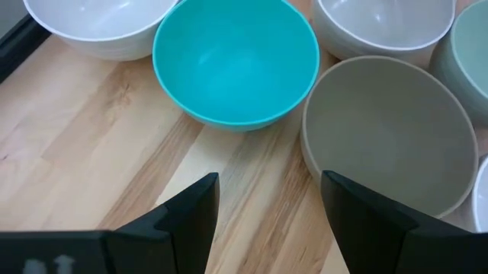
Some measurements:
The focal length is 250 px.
How far should the grey-taupe bowl at (389, 132) move left/right, up/down and forward/back, in the camera's frame, to reach where the white bowl at (107, 27) is? (Unit: centimetres) Roughly is fine. left by 32 centimeters, then up by 13 centimeters, then forward by 3 centimeters
To bring the turquoise bowl at (236, 53) over to the grey-taupe bowl at (389, 132), does the robot need to move it down or up in the image? down
With the gripper held still, toward which side of the image should the turquoise bowl at (236, 53) be moved to come in line with it? right
If the gripper were moved 10 centimeters forward, would its fingertips pass beyond the turquoise bowl at (236, 53)? Write 1 for yes and 0 for no. 0
